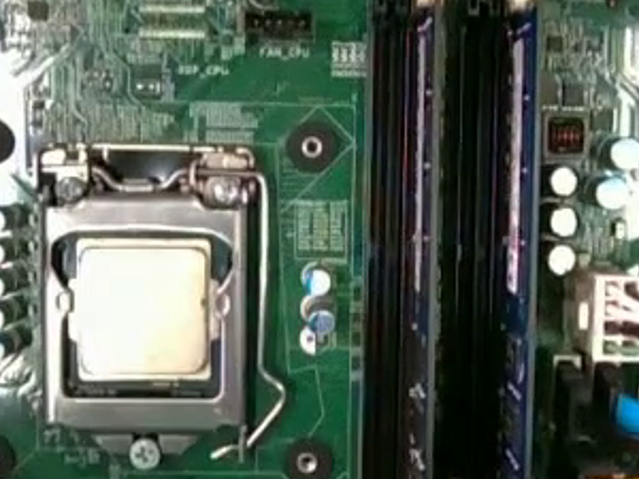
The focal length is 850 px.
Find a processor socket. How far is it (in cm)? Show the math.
Position in the image: (139, 311)
Endpoints: (151, 146), (157, 435)
Apparent size = sqrt((157 - 151)^2 + (435 - 146)^2) = 289 px
True size: about 6.7 cm
Distance = focal length * true size / apparent size = 850 * 6.7 / 289 = 19.7 cm
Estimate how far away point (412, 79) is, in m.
0.20
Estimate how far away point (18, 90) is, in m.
0.20
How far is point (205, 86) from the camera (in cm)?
19.7
